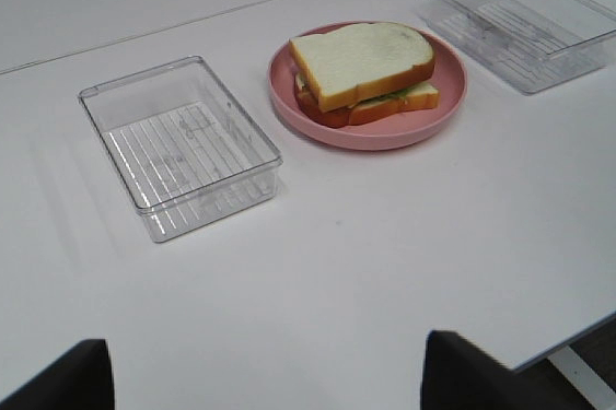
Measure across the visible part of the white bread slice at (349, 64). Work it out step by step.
Physical size ≈ 13.7 cm
Edges: (304, 76), (430, 45)
Size in the image = √((430 − 304)² + (76 − 45)²) = 130 px
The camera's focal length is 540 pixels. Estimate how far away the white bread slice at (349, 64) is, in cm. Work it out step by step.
Distance = focal length × physical size ÷ size in the image = 540 × 13.7 ÷ 130 = 56.9 cm
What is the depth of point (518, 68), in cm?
59.2
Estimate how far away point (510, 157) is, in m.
0.527
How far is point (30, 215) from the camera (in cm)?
49.5
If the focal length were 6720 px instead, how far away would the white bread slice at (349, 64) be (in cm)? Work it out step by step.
Distance = focal length × physical size ÷ size in the image = 6720 × 13.7 ÷ 130 = 708.2 cm
